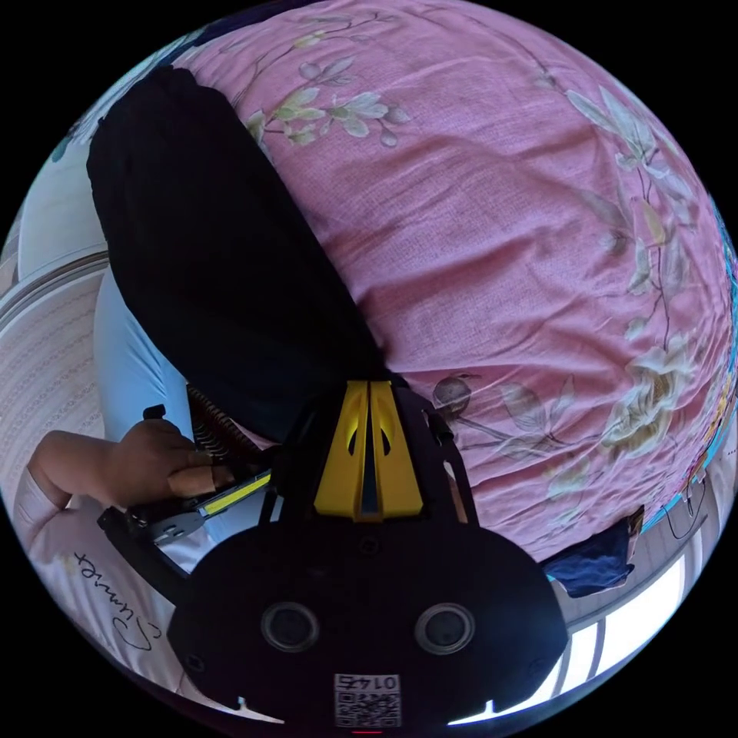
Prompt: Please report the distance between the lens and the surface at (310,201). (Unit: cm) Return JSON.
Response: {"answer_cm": 10}

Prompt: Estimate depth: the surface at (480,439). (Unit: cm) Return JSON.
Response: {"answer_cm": 16}

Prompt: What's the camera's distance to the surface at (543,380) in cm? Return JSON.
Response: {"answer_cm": 13}

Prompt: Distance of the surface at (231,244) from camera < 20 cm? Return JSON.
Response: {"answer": true}

